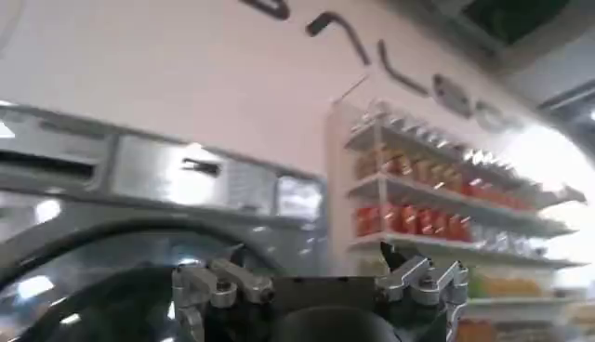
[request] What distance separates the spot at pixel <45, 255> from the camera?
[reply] 42 cm
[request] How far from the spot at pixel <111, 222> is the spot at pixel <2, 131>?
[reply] 21 cm
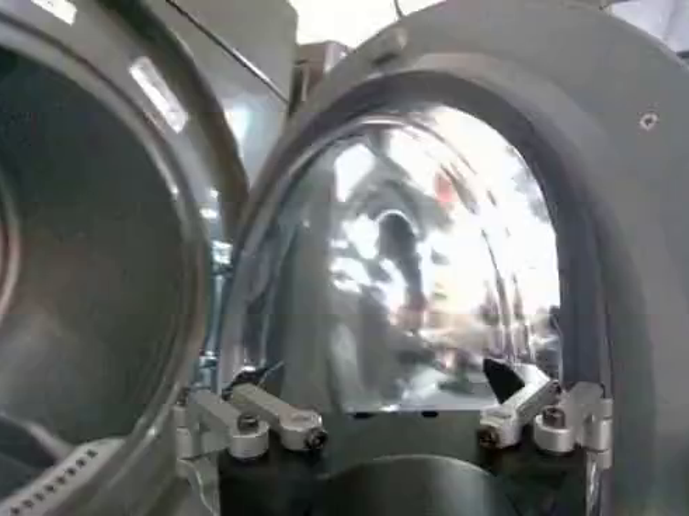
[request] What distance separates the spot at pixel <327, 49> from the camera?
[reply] 76 cm
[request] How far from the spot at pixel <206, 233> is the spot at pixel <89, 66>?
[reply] 20 cm
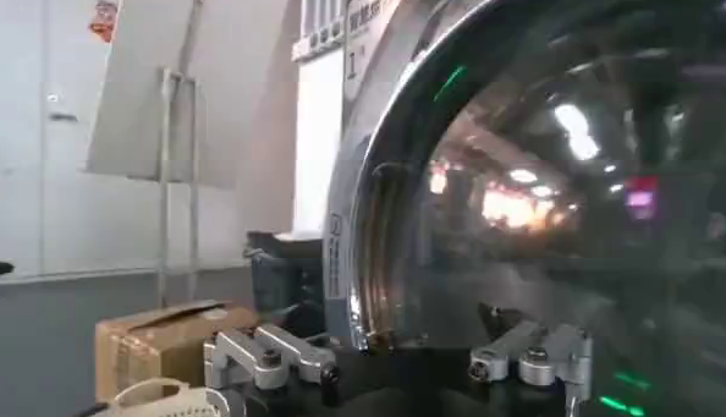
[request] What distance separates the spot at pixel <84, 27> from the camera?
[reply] 274 cm
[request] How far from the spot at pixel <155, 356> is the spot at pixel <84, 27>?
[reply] 276 cm
